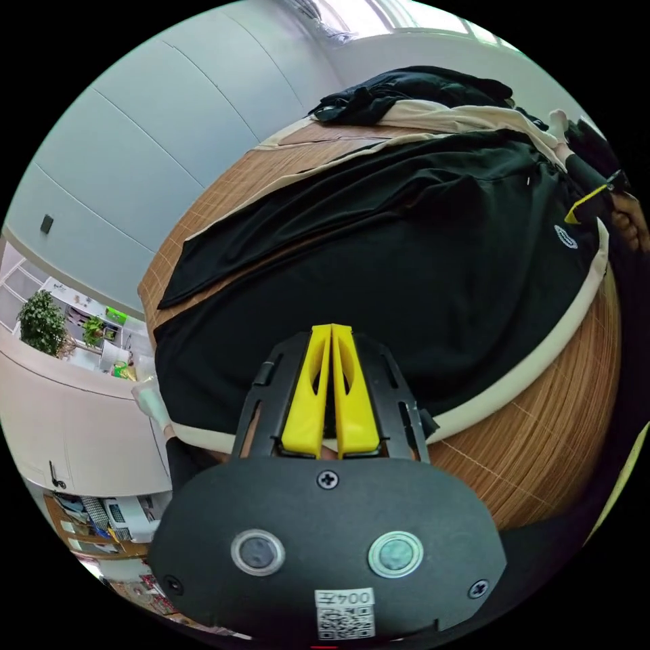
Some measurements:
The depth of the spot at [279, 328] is 26 centimeters.
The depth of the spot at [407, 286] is 21 centimeters.
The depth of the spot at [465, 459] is 15 centimeters.
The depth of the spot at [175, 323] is 37 centimeters.
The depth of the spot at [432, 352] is 18 centimeters.
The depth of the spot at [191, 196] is 95 centimeters.
